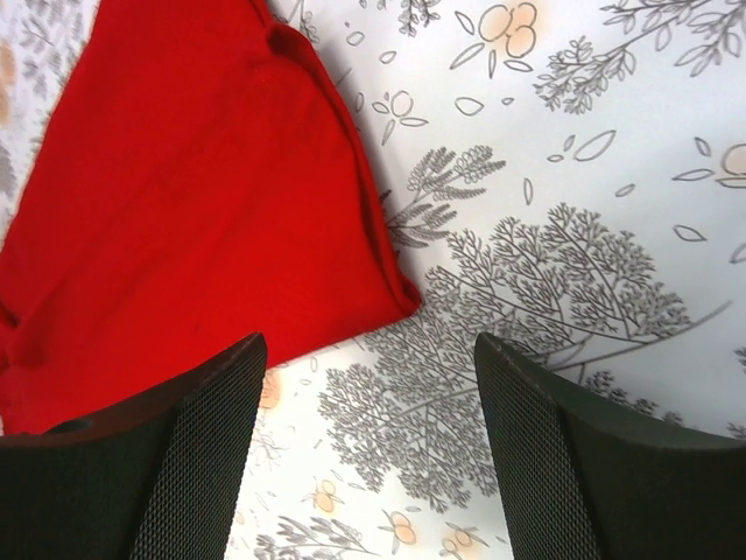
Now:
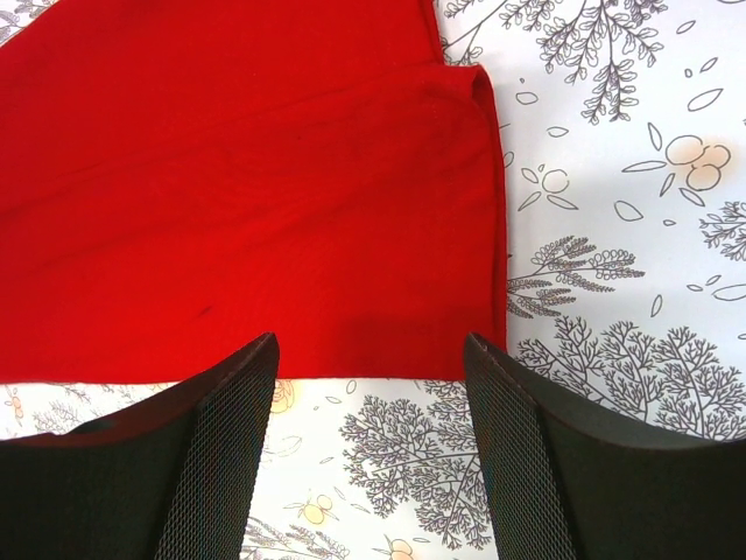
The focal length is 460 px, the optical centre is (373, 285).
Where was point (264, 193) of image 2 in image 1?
[203, 208]
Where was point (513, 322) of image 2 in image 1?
[414, 255]
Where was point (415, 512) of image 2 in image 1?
[399, 480]
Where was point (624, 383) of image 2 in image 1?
[528, 285]
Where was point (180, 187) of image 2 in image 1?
[152, 226]
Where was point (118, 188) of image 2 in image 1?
[117, 243]
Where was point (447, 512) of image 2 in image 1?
[424, 473]
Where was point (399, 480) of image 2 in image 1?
[376, 448]
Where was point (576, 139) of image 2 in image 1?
[404, 56]
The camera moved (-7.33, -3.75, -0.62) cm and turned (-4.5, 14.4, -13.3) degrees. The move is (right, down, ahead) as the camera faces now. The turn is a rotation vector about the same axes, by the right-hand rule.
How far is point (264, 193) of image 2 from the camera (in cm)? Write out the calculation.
In image 1: (203, 208)
Lens distortion: small
With the camera's turn undone = (203, 208) rotated by (4.5, -14.4, 13.3) degrees = (82, 99)
Parallax in x = 82 − 264 = -182 px
Pixels from centre = 82 − 373 = -291 px
Depth = (focal length × move right − pixels from centre × move ahead) / parallax = (460 × (-7.33) − (-291) × (-0.62)) / (-182) = (-3371.8 − 180.42) / (-182) = -3552.22 / (-182) = 19.5 cm
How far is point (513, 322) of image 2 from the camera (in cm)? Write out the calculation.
In image 1: (414, 255)
Lens distortion: small
With the camera's turn undone = (414, 255) rotated by (4.5, -14.4, 13.3) degrees = (309, 215)
Parallax in x = 309 − 513 = -204 px
Pixels from centre = 309 − 373 = -64 px
Depth = (focal length × move right − pixels from centre × move ahead) / parallax = (460 × (-7.33) − (-64) × (-0.62)) / (-204) = (-3371.8 − 39.68) / (-204) = -3411.48 / (-204) = 16.7 cm
